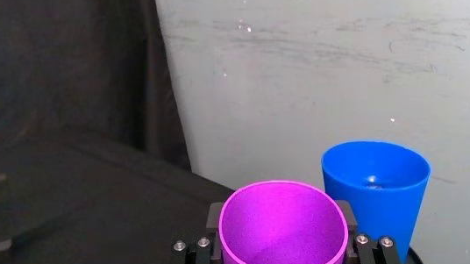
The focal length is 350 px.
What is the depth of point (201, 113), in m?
0.955
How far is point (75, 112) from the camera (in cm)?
78.1
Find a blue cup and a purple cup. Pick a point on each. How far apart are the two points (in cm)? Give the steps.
Blue cup: at (380, 176), depth ~ 24.2 cm
Purple cup: at (283, 229), depth ~ 16.9 cm
Difference in the image plane ~ 7.5 cm
Depth difference = 24.2 - 16.9 = 7.3 cm
Total distance = sqrt(difference in the image plane**2 + depth difference**2) = sqrt(7.5**2 + 7.3**2) = 10.5 cm
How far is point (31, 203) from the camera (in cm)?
49.4
